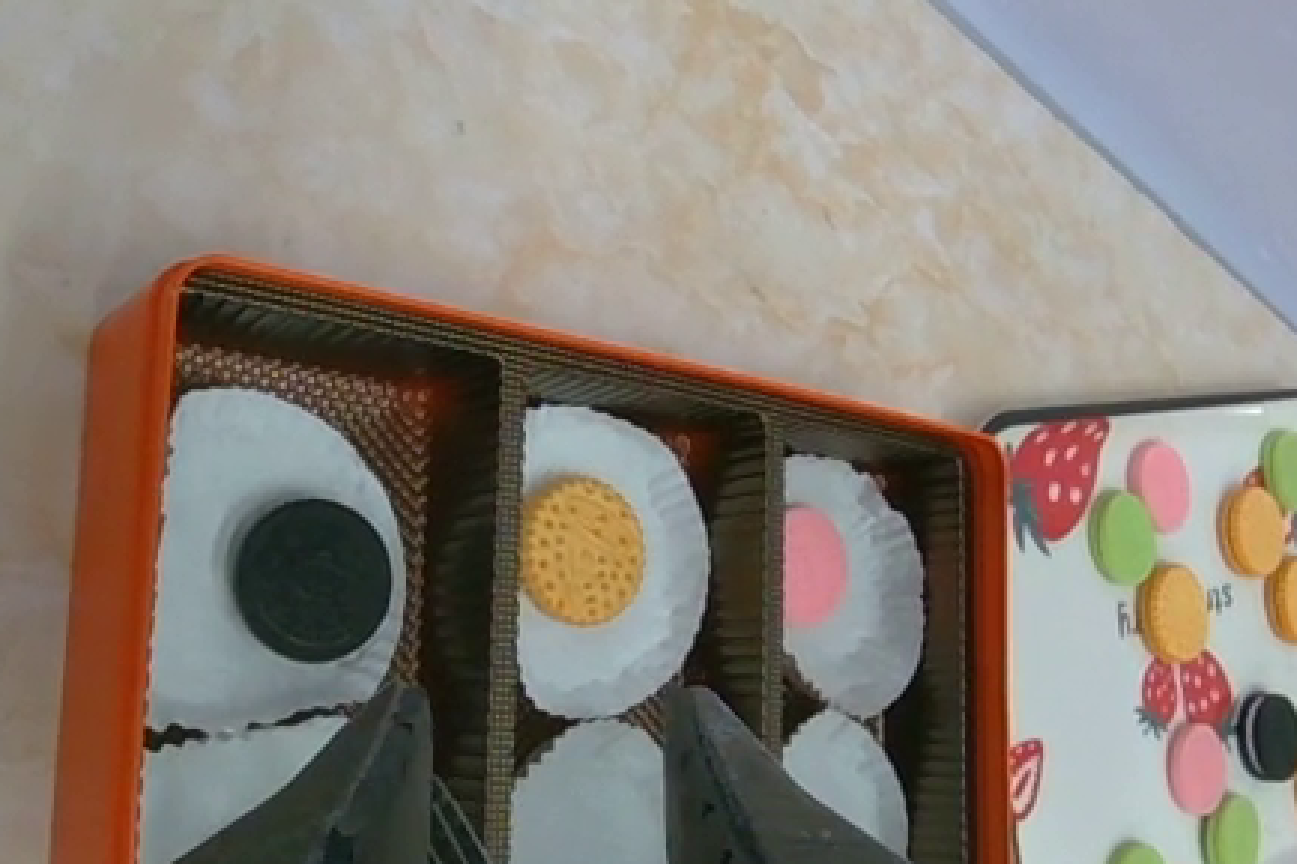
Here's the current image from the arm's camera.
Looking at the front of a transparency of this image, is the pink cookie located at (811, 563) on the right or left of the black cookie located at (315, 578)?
right
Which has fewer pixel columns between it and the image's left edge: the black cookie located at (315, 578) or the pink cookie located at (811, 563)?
the black cookie
